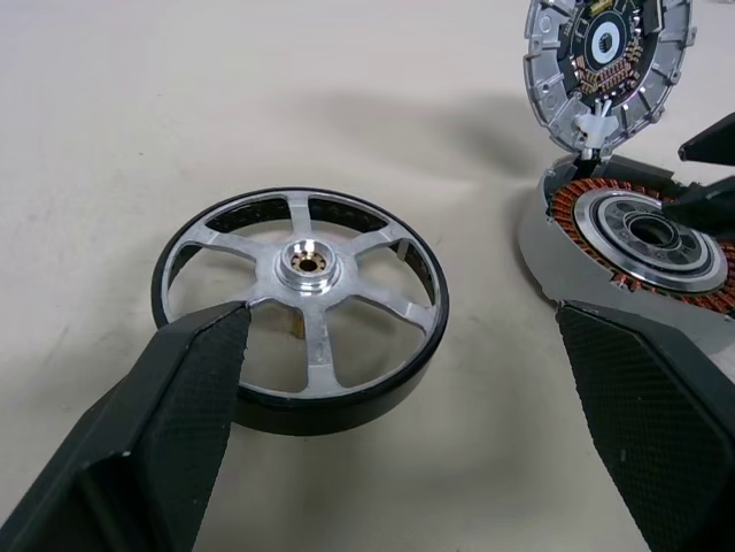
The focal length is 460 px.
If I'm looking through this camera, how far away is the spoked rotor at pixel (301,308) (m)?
0.120
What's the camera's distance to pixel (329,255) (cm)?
13.0
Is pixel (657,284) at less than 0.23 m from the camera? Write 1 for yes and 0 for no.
1
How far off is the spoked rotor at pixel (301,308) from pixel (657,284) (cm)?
11.8
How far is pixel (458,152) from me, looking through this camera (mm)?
229
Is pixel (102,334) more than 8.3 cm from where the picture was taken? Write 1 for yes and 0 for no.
1
